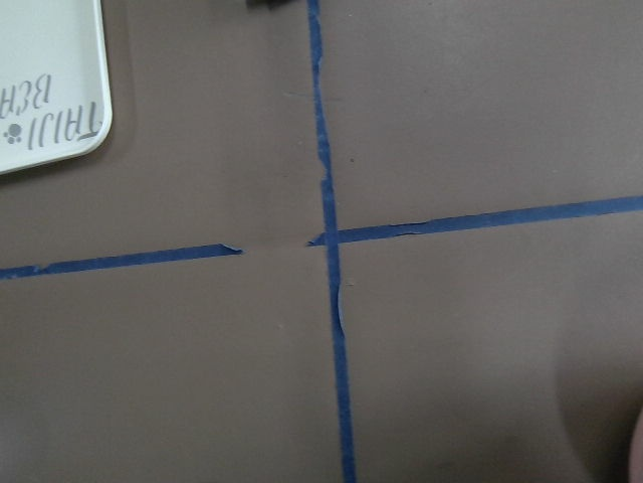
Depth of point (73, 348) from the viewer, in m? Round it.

approximately 0.40 metres

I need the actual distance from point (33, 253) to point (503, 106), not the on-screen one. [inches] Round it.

approximately 16 inches

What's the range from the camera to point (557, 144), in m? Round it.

approximately 0.33 metres

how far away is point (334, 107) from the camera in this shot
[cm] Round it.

approximately 36 centimetres

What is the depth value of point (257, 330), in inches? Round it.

approximately 15 inches

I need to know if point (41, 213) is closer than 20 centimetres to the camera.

no

